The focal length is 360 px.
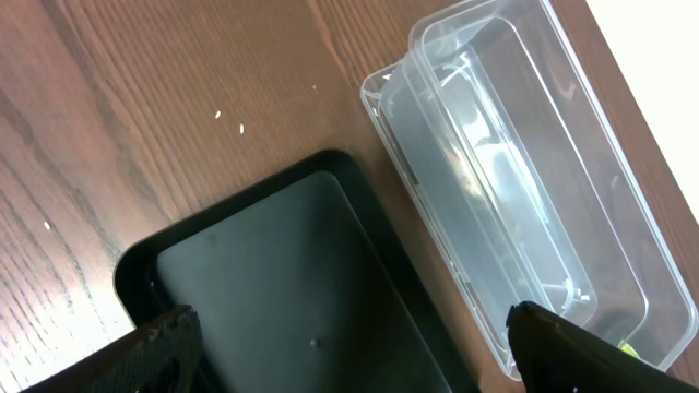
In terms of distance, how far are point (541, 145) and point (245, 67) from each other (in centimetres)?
28.3

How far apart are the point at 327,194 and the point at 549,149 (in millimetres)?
214

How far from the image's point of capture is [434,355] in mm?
323

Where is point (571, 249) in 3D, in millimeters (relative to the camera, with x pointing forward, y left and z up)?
(364, -227, -54)

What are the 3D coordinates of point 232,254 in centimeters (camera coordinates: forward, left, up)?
(28.0, 9.5, -4.5)

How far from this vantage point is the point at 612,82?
44.3 cm

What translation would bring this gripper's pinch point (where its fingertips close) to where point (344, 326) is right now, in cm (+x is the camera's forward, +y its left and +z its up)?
(20.6, 0.6, -7.6)

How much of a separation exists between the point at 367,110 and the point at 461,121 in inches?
3.97

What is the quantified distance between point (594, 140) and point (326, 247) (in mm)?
247

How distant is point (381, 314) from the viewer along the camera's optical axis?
31.3 centimetres

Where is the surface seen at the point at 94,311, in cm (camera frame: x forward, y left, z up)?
(25.0, 18.4, -8.1)

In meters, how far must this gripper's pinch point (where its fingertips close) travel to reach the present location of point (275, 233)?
0.207

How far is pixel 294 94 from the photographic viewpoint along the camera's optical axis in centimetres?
31.5

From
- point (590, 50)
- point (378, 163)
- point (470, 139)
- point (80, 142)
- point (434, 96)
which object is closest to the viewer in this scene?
point (434, 96)

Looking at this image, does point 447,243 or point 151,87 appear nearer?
point 151,87

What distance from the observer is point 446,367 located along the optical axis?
0.324 meters

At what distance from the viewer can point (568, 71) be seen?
0.294 m

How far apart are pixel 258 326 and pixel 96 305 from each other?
11.5 cm

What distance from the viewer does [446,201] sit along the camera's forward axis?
31.0cm

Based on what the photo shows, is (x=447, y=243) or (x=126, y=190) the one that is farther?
(x=447, y=243)

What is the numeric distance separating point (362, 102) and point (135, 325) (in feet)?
0.828

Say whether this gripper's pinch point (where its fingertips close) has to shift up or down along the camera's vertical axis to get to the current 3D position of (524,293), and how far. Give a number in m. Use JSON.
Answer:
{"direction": "down", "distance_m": 0.037}

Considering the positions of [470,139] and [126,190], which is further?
[470,139]

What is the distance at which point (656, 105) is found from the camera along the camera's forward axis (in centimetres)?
43.6

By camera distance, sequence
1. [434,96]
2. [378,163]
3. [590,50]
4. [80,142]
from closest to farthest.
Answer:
[434,96] < [80,142] < [378,163] < [590,50]

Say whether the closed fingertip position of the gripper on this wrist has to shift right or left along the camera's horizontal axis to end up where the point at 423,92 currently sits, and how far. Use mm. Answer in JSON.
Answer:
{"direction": "right", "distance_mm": 51}

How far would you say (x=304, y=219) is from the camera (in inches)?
11.87
